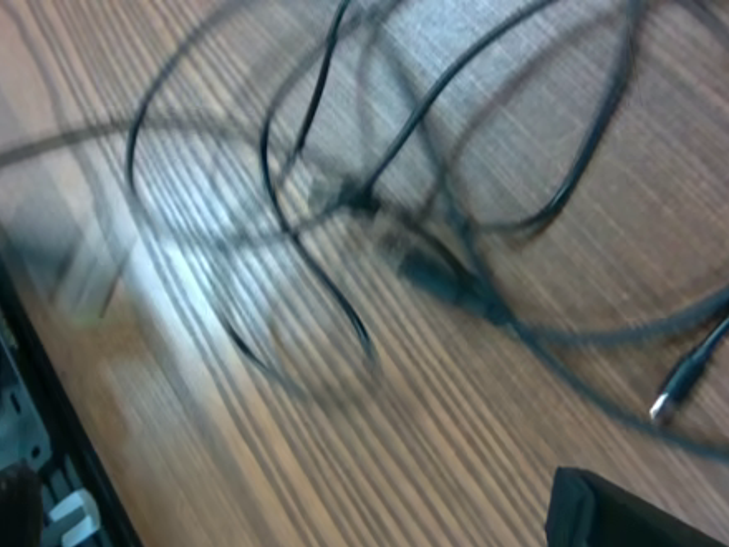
Q1. Is the small plug near x=690, y=370 positioned less than 7 centimeters from the arm's fingertips? Return a boolean.
A1. false

